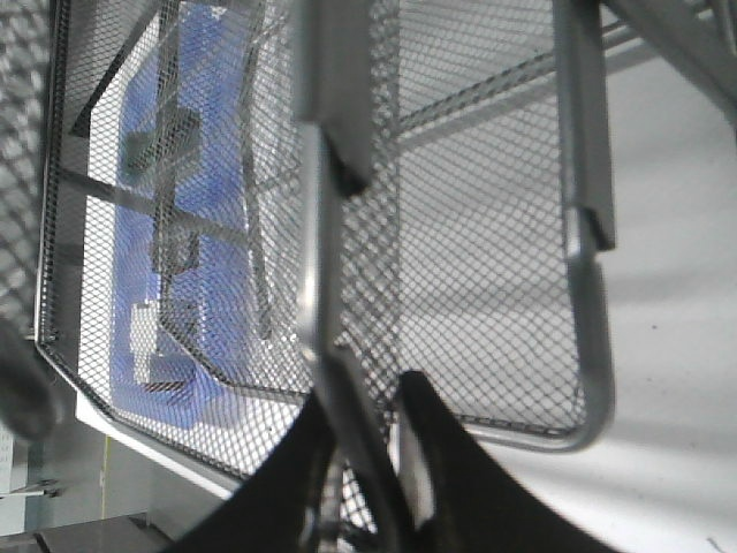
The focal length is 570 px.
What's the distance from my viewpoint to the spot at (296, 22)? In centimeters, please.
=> That's 7.5 centimeters.
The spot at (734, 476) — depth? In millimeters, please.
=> Roughly 149 millimeters.
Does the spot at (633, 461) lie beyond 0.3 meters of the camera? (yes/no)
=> no
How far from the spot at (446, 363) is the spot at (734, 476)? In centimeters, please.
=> Approximately 10.6 centimeters.
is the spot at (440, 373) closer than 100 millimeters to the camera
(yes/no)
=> no
